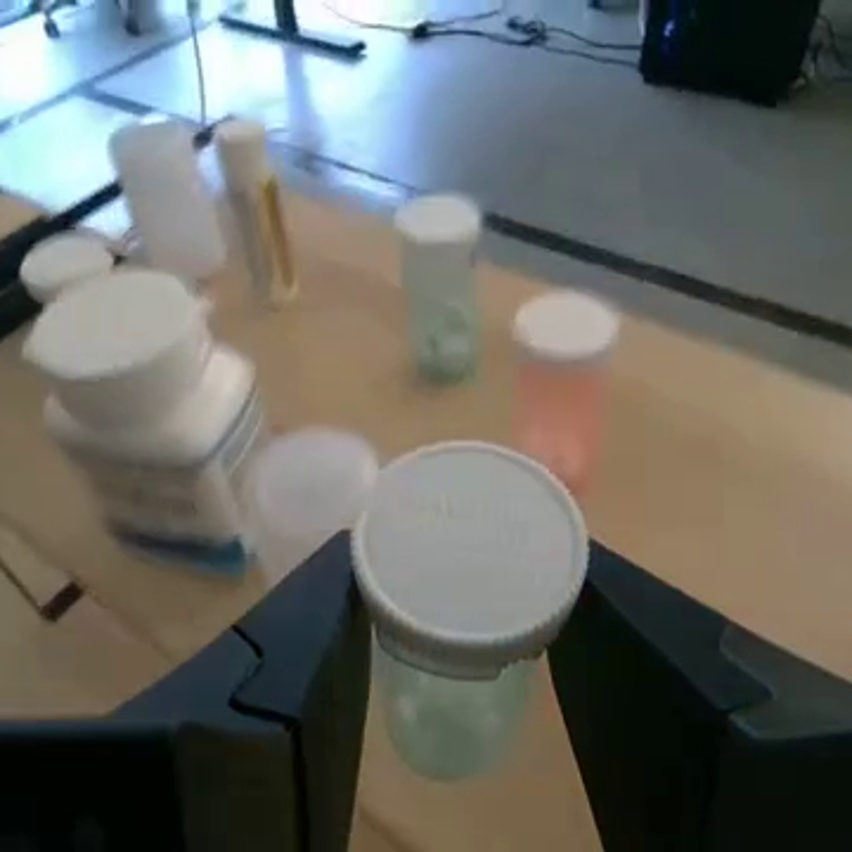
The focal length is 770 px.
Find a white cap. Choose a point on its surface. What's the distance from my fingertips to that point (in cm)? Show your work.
Where the fingertips would meet: pixel (468, 558), depth ~ 10.9 cm
White cap: pixel (469, 536), depth ~ 8.5 cm
Ahead = object depth - fingertip depth = 8.5 - 10.9 = -2.4 cm
Right of the fingertips ~ -0.2 cm
Down from the fingertips ~ -0.6 cm
Straight-line distance = sqrt(ahead**2 + right**2 + down**2) = sqrt((-2.4)**2 + (-0.2)**2 + (-0.6)**2) = 2.5 cm
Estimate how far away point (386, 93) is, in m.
2.71
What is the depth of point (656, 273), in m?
1.90
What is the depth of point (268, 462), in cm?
17.6
